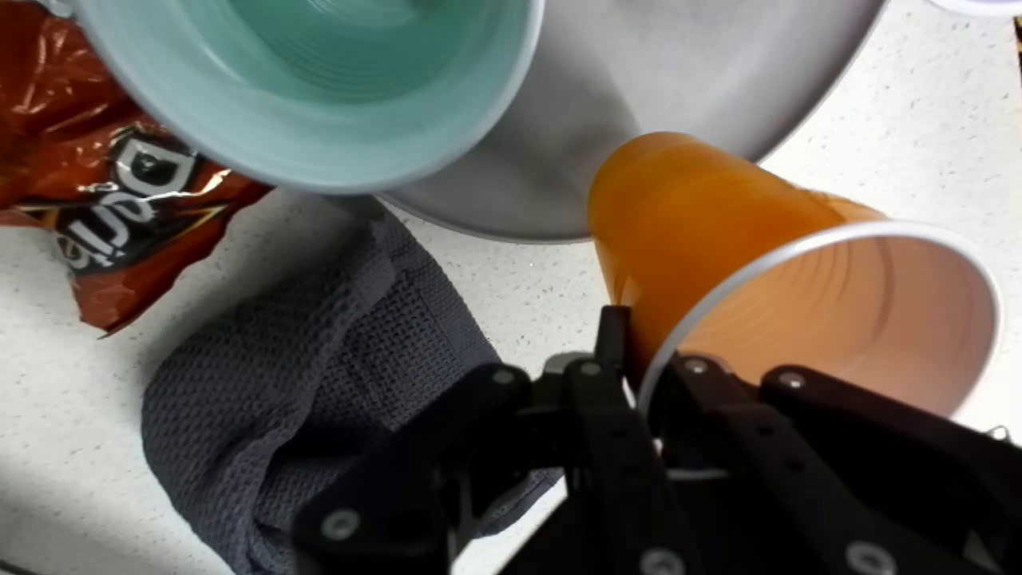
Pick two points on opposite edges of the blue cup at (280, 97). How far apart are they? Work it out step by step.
True size ≈ 7.9 cm
Endpoints: (134, 97), (512, 97)
Apparent size = 512 − 134 = 378 px
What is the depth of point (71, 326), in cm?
28.3
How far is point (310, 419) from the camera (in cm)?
32.1
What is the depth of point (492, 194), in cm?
27.0
